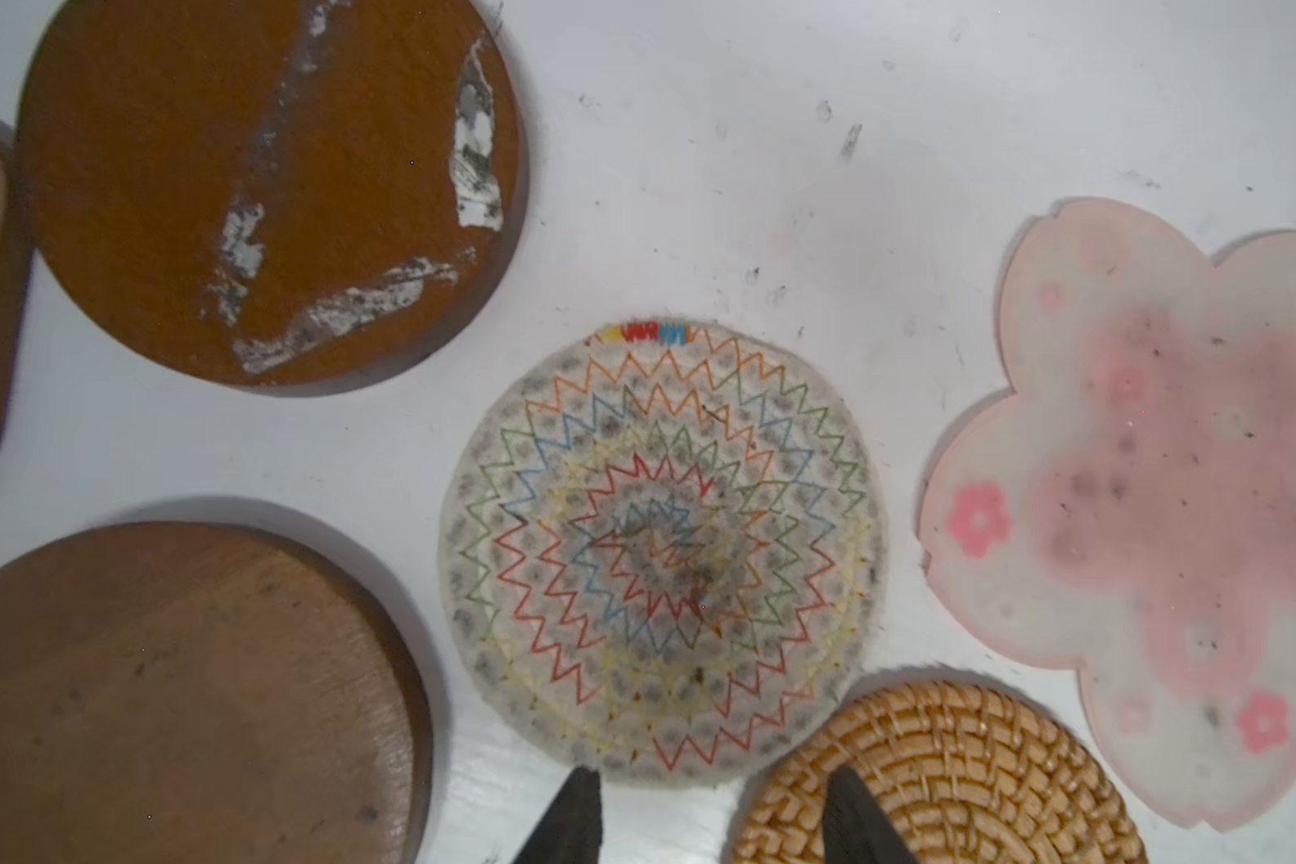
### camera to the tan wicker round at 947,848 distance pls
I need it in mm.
Maybe 132mm.

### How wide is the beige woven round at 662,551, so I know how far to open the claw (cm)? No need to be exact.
About 11cm across.

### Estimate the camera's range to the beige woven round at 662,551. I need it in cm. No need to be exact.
I'd say 13cm.

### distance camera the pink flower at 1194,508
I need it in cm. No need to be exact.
Somewhere near 15cm.

